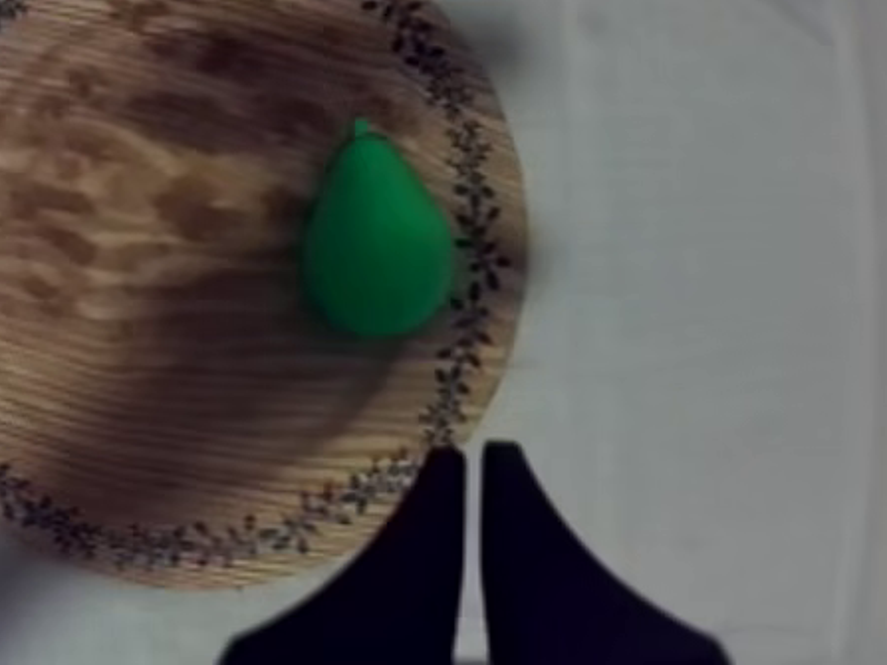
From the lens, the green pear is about 29.0 centimetres away.
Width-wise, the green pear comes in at 5.9 centimetres.
